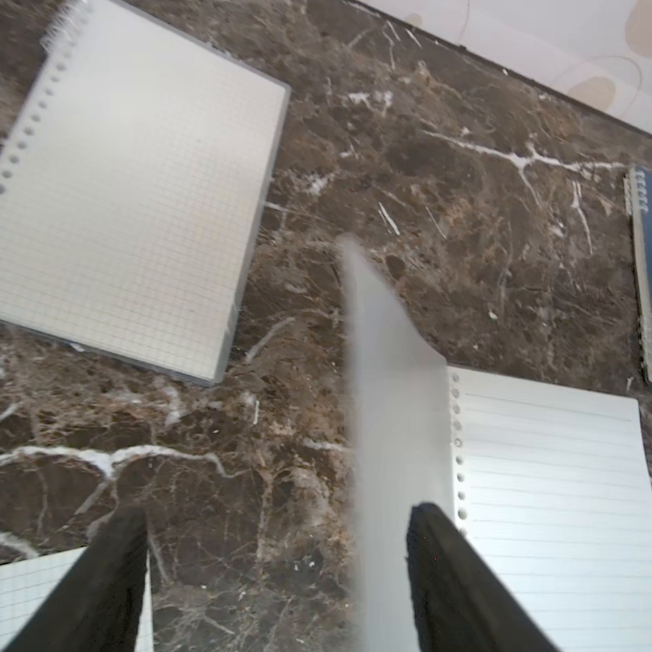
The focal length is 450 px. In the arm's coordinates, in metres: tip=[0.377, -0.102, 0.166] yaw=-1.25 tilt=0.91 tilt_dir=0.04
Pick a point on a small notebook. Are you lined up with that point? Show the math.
Small notebook: pixel (96, 247)
Spot straight below the gripper: (178, 497)
Offset right in the image ~ -0.055 m
Offset up in the image ~ 0.122 m
Image right, in the arm's axes = (cos(yaw), sin(yaw)) = (cos(-1.25), sin(-1.25)) = (0.315, -0.949)
Image up, in the arm's axes = (-sin(yaw), cos(yaw)) = (0.949, 0.315)
Move = offset right * image right + offset up * image up = -0.055 * (0.315, -0.949) + 0.122 * (0.949, 0.315) = (0.098, 0.091) m
Goal = tip + move = (0.377, -0.102) + (0.098, 0.091) = (0.475, -0.011) m
Length of the move = sqrt(0.098**2 + 0.091**2) = 0.134 m
Lined up (within 0.02 m)? 0.134 >= 0.02, so no
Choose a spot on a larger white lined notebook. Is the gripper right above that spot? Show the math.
Larger white lined notebook: pixel (520, 454)
Spot straight below the gripper: (178, 497)
Offset right in the image ~ 0.229 m
Offset up in the image ~ 0.021 m
Image right, in the arm's axes = (cos(yaw), sin(yaw)) = (cos(-1.25), sin(-1.25)) = (0.315, -0.949)
Image up, in the arm's axes = (-sin(yaw), cos(yaw)) = (0.949, 0.315)
Move = offset right * image right + offset up * image up = 0.229 * (0.315, -0.949) + 0.021 * (0.949, 0.315) = (0.092, -0.211) m
Goal = tip + move = (0.377, -0.102) + (0.092, -0.211) = (0.469, -0.313) m
Length of the move = sqrt(0.092**2 + (-0.211)**2) = 0.230 m
Lined up (within 0.02 m)? 0.230 >= 0.02, so no
